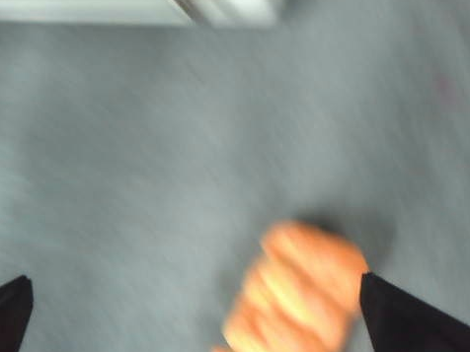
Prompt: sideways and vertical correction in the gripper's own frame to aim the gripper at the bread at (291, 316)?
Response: right: 1.9 inches and down: 3.0 inches

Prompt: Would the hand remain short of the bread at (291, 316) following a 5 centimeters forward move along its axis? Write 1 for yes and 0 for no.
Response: 1

